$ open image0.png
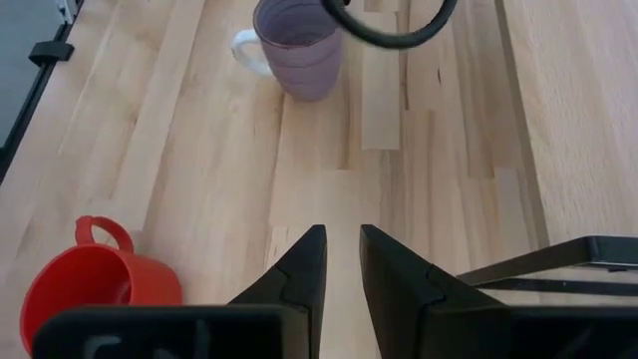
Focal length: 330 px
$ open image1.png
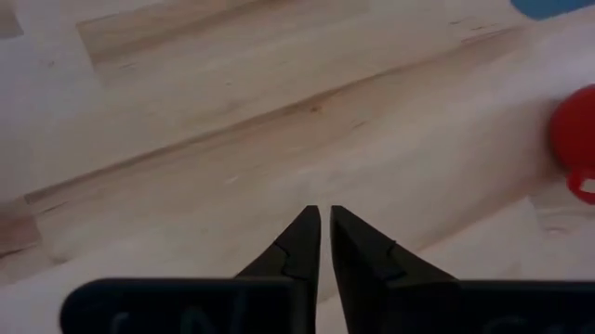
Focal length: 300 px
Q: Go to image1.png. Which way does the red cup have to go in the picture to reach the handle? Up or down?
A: down
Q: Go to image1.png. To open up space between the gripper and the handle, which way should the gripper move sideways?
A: left
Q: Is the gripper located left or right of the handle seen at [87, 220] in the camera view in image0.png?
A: right
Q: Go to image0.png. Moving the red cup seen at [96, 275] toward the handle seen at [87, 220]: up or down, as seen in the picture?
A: up
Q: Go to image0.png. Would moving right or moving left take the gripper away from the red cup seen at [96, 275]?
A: right
